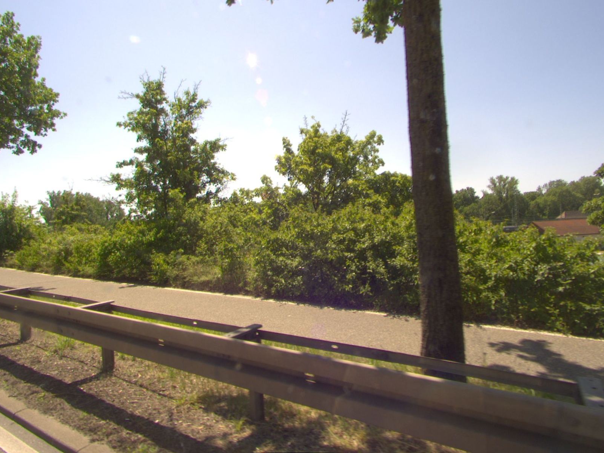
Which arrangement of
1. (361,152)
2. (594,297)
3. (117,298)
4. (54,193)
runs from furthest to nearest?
(54,193), (361,152), (117,298), (594,297)

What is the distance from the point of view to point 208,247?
30.5 feet

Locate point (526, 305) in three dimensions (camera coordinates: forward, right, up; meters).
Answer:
(4.98, 2.98, -1.01)

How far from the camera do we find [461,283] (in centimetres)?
250

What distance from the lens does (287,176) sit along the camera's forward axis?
1000 centimetres

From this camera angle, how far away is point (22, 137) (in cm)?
1006

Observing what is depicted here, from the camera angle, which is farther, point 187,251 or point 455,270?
point 187,251

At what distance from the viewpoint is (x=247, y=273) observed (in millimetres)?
7794

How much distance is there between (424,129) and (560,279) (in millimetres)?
3648

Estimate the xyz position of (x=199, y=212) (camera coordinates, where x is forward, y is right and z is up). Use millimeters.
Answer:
(10459, -2897, 388)

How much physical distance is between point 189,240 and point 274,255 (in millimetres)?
3383

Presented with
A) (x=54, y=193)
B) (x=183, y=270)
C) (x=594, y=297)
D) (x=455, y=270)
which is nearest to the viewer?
(x=455, y=270)

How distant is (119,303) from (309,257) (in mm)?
3787

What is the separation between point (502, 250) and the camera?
18.4ft

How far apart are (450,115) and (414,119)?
25 centimetres

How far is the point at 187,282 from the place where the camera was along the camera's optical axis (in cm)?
846

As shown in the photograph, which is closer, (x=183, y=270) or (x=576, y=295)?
(x=576, y=295)

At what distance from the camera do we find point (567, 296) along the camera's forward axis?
15.6ft

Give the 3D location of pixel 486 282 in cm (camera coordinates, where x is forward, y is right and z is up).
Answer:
(550, 272, -80)

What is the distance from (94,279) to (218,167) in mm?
5141

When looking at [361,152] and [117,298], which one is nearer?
[117,298]

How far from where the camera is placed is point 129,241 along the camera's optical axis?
10003 mm

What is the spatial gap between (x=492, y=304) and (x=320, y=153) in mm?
5331
